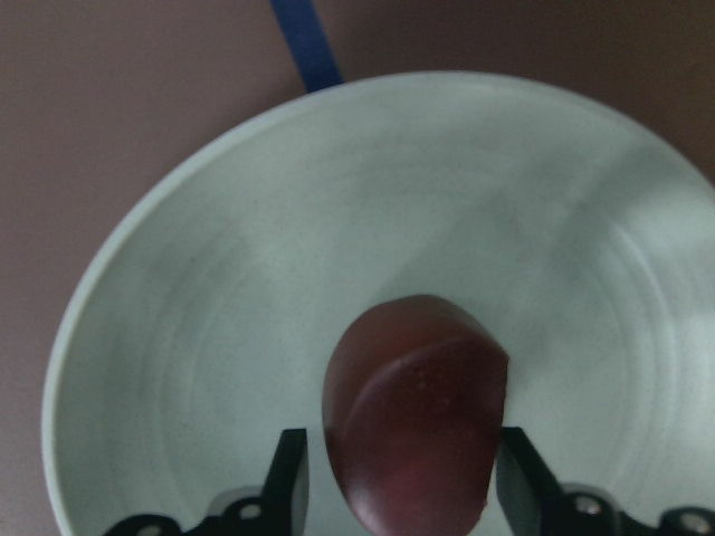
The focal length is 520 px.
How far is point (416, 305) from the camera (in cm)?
14.0
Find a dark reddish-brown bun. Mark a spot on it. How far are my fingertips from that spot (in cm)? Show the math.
Where the fingertips would meet: pixel (400, 455), depth ≈ 16.0 cm
Dark reddish-brown bun: pixel (413, 422), depth ≈ 11.8 cm
Ahead = object depth − fingertip depth = 11.8 − 16.0 = -4.2 cm
Right of the fingertips ≈ 0.0 cm
Down from the fingertips ≈ -2.3 cm
Distance = √(ahead² + right² + down²) = √((-4.2)² + 0.0² + (-2.3)²) = 4.8 cm
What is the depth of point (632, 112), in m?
0.143
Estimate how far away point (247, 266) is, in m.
0.141
